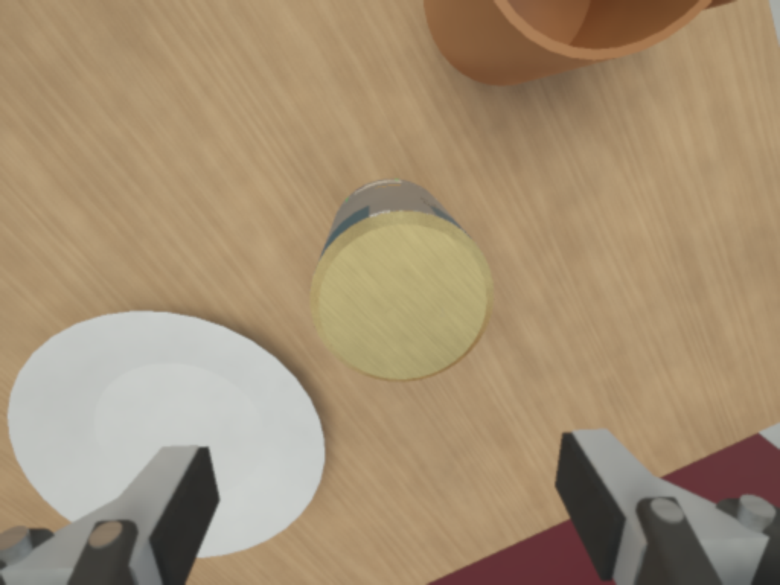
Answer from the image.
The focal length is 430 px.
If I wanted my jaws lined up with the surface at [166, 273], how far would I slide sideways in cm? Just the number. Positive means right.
-13.6
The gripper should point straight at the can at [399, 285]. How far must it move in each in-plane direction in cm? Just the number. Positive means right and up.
(0.7, 1.3)
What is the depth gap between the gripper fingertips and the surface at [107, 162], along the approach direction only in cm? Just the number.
18.8
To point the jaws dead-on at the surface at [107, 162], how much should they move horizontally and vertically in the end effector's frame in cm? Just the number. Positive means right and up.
(-15.7, 5.1)
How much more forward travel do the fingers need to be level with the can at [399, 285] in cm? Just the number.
8.0
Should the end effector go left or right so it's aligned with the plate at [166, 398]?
left
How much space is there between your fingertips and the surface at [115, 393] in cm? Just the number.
28.0
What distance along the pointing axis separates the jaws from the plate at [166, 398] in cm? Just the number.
18.5
